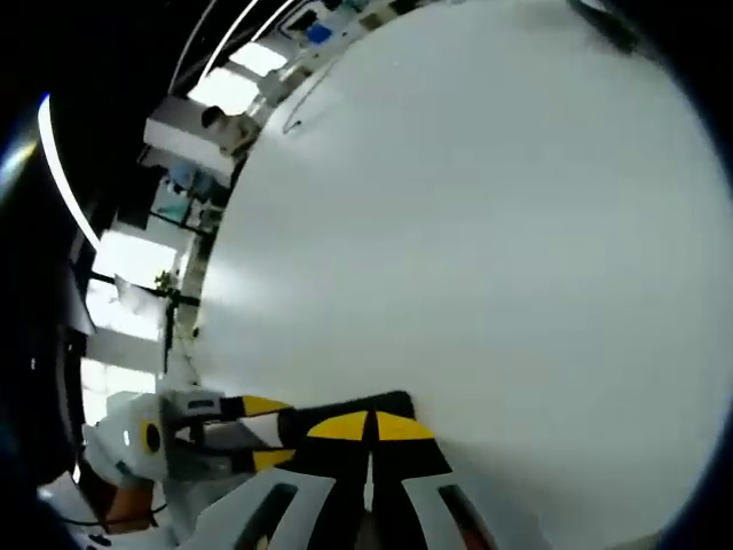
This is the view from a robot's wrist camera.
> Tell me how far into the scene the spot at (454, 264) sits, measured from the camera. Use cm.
about 14.6 centimeters
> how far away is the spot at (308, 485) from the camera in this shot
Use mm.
about 51 millimeters
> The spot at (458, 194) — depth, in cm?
about 15.4 centimeters
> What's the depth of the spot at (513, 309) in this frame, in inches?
about 4.5 inches
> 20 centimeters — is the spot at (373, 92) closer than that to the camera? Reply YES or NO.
NO
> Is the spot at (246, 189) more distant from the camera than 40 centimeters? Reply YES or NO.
YES
